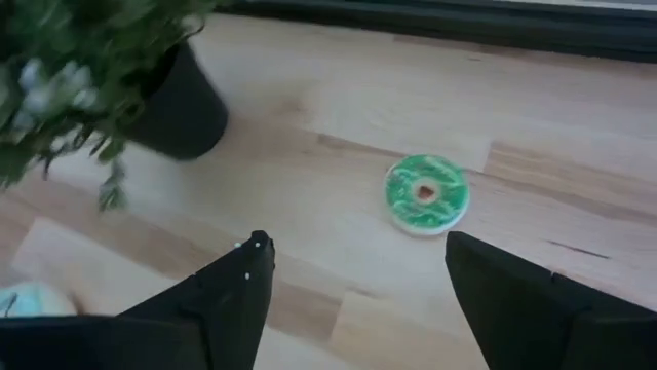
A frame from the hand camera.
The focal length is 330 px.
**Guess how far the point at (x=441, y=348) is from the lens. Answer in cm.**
17.9 cm.

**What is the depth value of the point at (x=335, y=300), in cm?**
20.0 cm.

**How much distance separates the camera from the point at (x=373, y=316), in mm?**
192 mm.

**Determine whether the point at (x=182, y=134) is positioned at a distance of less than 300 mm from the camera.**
Yes.

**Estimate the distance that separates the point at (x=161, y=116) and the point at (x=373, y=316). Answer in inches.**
6.8 in.

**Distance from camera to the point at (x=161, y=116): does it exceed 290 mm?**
No.

